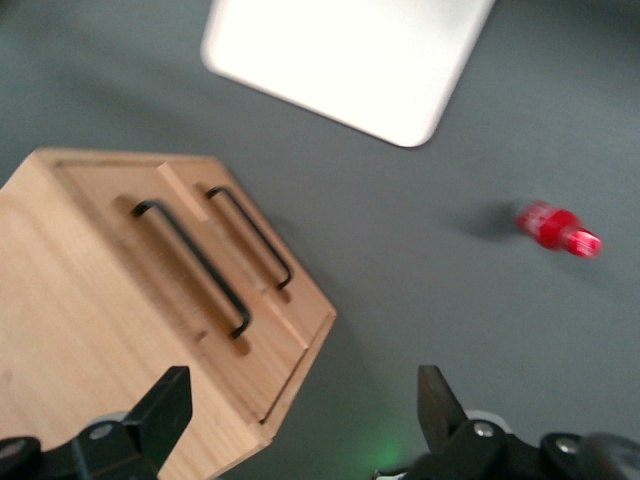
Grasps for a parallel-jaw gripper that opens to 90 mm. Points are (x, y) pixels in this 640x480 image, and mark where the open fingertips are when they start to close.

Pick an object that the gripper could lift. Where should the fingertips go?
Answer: [[551, 259], [595, 216]]

